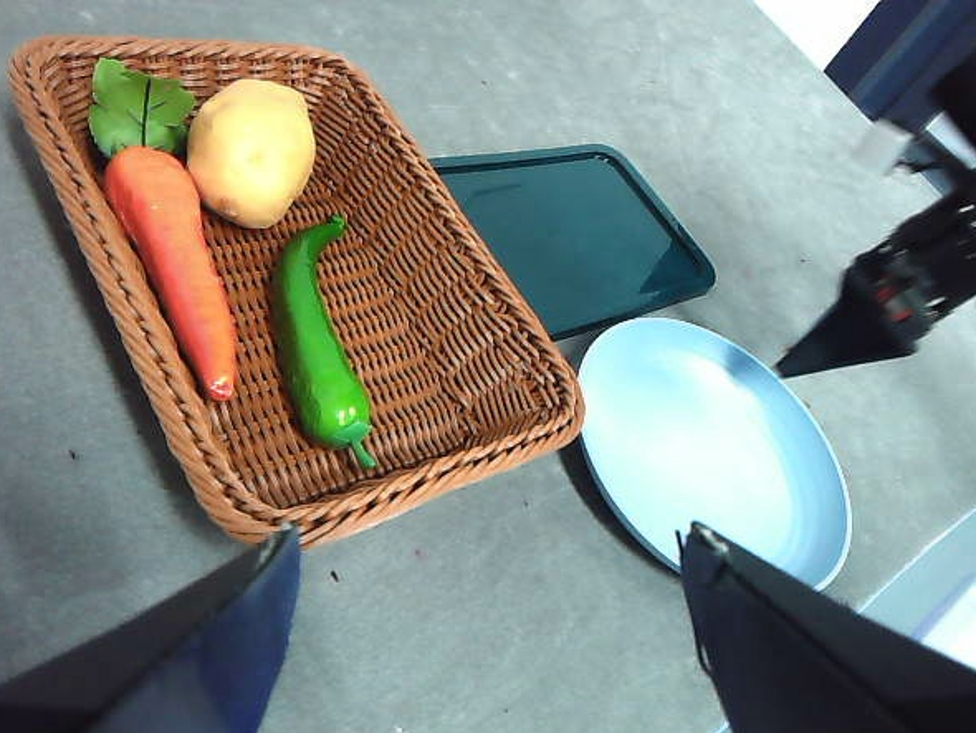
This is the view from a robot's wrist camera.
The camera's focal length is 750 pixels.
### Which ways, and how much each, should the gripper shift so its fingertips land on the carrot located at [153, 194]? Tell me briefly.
16.3 centimeters left, 3.7 centimeters up and 25.7 centimeters forward, gripper frame.

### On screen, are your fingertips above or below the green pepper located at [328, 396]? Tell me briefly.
The fingertips appear below the green pepper located at [328, 396] in the photo.

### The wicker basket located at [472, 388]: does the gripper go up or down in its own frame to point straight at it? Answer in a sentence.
In the gripper's frame, pointing straight at the wicker basket located at [472, 388] requires the gripper to move down.

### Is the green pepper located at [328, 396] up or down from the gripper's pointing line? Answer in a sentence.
For pointing at the green pepper located at [328, 396], the required vertical shift in the gripper's own frame is down.

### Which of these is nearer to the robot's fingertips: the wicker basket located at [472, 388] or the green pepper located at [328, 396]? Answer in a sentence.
The green pepper — that one's closer.

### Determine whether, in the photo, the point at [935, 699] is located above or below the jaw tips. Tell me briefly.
The point at [935, 699] appears below the jaw tips in the photo.

